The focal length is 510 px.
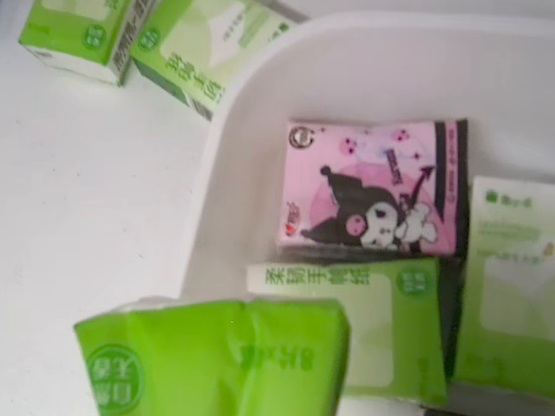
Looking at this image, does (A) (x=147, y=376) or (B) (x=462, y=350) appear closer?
(A) (x=147, y=376)

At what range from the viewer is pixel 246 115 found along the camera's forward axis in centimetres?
20.0

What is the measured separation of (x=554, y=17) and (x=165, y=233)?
0.200 meters

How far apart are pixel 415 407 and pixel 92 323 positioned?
171 mm

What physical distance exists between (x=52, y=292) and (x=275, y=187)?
0.126 m

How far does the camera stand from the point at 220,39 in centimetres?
24.6

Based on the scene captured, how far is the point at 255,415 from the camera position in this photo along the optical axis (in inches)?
2.99

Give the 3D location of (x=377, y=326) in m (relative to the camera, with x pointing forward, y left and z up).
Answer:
(0.197, -0.036, -0.042)

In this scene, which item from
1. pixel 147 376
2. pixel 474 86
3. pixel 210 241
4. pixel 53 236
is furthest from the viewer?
pixel 53 236

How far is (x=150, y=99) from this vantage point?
27.6 centimetres

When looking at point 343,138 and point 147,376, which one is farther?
point 343,138

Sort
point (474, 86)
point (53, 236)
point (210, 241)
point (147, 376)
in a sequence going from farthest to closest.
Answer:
1. point (53, 236)
2. point (474, 86)
3. point (210, 241)
4. point (147, 376)

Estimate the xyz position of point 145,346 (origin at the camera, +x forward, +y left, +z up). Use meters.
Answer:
(0.075, 0.020, -0.020)

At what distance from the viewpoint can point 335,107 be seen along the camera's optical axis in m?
0.221

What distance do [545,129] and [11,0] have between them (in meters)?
0.294

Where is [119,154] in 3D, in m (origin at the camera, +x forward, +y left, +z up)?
(0.268, 0.085, 0.026)

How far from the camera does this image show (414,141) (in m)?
0.219

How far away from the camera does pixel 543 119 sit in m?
0.217

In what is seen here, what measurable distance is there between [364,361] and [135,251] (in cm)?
12.3

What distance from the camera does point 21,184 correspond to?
27.0 cm

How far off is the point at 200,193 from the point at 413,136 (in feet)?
0.296

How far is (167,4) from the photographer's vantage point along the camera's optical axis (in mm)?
258

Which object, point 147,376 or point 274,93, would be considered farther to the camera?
point 274,93
